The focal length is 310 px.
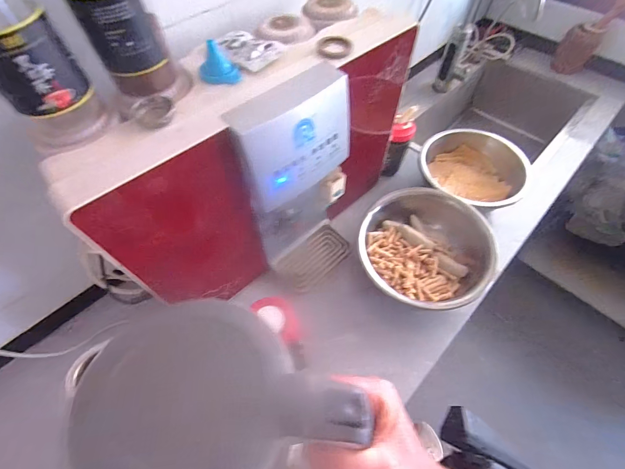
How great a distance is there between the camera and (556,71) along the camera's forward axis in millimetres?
1239

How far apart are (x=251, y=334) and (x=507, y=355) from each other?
1851mm

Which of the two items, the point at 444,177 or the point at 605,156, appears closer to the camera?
the point at 444,177

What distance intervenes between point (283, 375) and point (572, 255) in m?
1.591

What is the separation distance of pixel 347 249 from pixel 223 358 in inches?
21.09

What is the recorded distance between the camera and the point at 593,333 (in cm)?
149.0

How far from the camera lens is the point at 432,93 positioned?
1092mm

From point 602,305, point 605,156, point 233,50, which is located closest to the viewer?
point 233,50

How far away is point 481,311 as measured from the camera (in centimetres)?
161.4

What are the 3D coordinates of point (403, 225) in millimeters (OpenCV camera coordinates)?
(210, -20, 706)

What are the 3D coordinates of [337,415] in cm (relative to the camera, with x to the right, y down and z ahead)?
(1.5, 11.2, 18.9)

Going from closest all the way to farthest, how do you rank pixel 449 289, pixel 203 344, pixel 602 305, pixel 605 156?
1. pixel 203 344
2. pixel 449 289
3. pixel 605 156
4. pixel 602 305

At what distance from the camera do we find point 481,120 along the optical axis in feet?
4.274

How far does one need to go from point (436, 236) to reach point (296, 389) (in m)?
0.607

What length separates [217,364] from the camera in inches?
8.23

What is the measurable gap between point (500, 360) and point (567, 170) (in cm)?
115.4

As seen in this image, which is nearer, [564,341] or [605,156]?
[605,156]

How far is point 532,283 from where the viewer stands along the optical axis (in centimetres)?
153.5

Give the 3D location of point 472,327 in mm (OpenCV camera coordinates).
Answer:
(854, 493, 1633)

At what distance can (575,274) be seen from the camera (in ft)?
4.496

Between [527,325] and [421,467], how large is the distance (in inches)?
69.17

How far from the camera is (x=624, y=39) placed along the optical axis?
119.2 centimetres

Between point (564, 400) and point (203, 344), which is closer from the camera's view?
point (203, 344)
